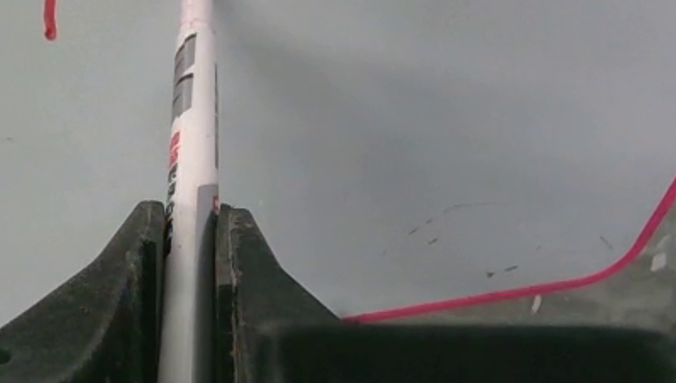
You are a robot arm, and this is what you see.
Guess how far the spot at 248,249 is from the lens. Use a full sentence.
From where the picture was taken, the spot at 248,249 is about 118 mm away.

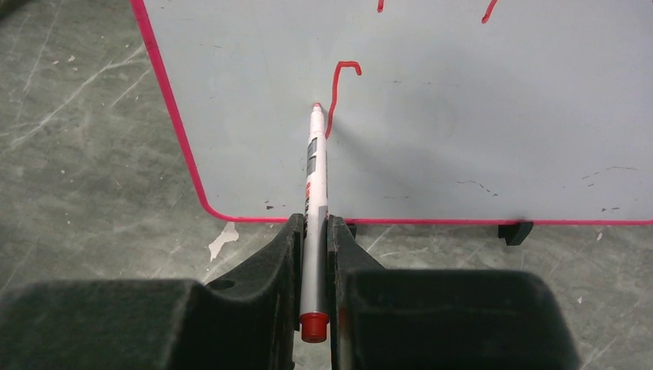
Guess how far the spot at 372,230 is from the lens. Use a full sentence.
From where the picture was taken, the spot at 372,230 is about 311 mm away.

